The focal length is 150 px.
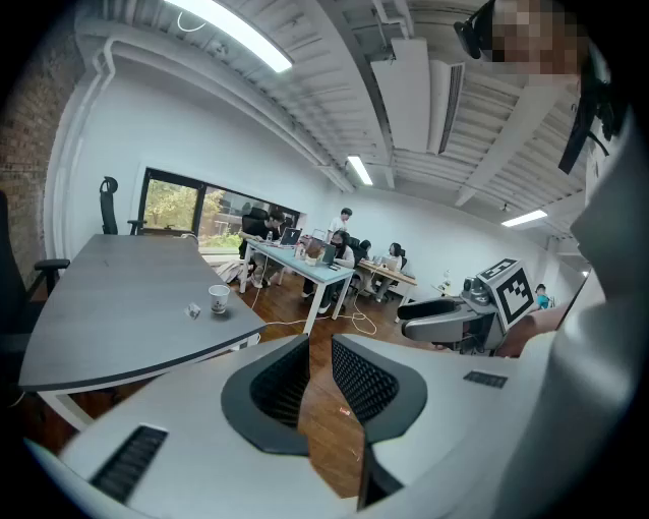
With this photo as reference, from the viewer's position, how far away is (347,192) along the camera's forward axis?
4.43m

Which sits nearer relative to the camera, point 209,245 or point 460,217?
point 209,245

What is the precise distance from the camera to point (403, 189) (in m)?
3.71

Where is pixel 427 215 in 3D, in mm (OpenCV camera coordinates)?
(2704, -1156, 3498)

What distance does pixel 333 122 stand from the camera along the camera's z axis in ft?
6.90

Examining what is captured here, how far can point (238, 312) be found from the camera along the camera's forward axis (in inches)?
20.62

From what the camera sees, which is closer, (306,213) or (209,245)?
(209,245)

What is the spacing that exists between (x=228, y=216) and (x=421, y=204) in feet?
14.81

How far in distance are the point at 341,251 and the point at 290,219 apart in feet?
7.22

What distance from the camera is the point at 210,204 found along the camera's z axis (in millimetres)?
2058

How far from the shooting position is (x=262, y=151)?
229.4 cm

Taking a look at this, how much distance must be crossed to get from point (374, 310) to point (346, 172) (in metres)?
3.61

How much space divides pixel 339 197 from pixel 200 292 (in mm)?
4588

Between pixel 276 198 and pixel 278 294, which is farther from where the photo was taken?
pixel 276 198

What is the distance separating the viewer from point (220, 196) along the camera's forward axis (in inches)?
85.08

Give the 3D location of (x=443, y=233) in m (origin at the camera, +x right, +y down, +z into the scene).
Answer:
(3.027, -0.657, 3.329)

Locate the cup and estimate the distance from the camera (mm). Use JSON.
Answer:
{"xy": [218, 297], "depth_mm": 459}

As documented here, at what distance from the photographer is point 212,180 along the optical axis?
181.6cm
